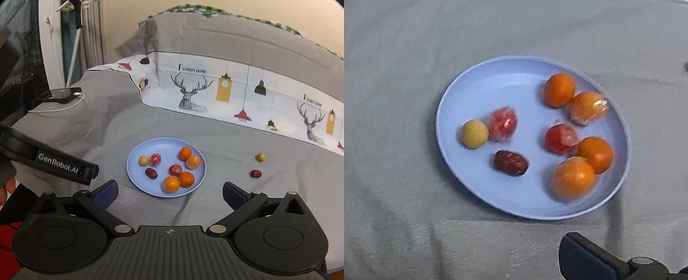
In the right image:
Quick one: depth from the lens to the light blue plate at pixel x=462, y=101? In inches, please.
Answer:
~15.5 inches
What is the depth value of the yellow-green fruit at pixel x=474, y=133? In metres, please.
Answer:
~0.363 metres
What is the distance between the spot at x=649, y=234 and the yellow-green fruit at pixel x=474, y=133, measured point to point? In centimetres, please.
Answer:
~19.7 centimetres
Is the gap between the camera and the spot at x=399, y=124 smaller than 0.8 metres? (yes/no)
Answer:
yes
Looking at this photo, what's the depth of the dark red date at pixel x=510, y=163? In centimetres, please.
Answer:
~35.5 centimetres
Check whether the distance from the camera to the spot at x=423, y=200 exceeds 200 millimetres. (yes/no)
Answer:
yes
